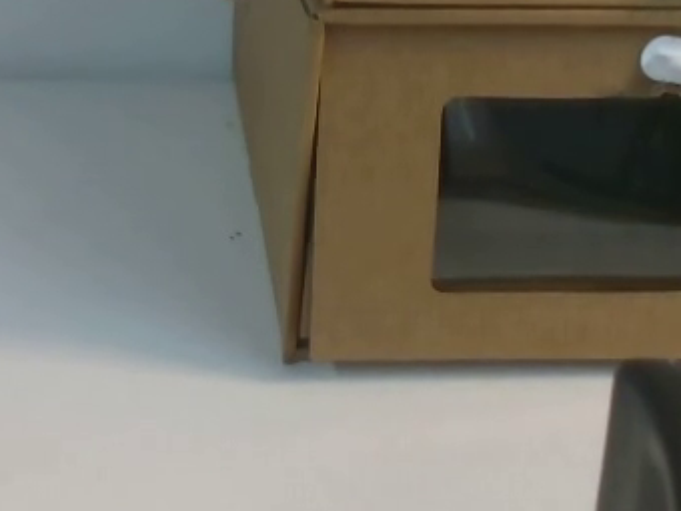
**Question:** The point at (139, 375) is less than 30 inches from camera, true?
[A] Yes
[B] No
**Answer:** A

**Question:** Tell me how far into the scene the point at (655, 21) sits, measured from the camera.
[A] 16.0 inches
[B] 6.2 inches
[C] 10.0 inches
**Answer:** A

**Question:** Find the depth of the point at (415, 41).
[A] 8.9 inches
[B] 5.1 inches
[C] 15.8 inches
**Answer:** C

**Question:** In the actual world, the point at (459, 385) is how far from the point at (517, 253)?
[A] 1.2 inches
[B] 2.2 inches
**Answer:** B

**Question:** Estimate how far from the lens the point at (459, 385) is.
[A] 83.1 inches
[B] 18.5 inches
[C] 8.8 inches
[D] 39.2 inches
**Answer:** B

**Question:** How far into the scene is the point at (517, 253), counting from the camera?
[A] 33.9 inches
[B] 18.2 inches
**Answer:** B

